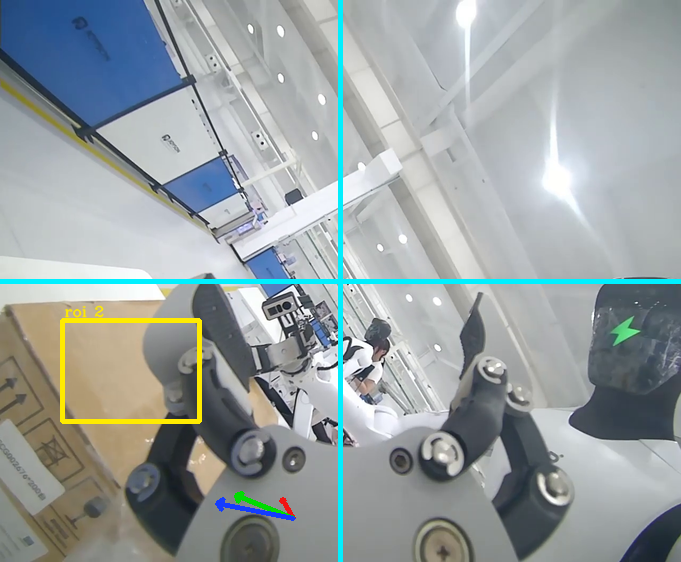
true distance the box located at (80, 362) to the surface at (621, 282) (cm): 74
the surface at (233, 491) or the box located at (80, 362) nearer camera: surface at (233, 491)
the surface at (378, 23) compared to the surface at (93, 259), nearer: surface at (93, 259)
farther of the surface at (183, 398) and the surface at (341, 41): surface at (341, 41)
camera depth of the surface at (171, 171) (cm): 310
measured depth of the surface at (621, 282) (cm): 44
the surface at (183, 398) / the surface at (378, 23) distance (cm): 619
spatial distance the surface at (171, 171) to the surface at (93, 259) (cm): 216
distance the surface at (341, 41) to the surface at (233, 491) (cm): 646
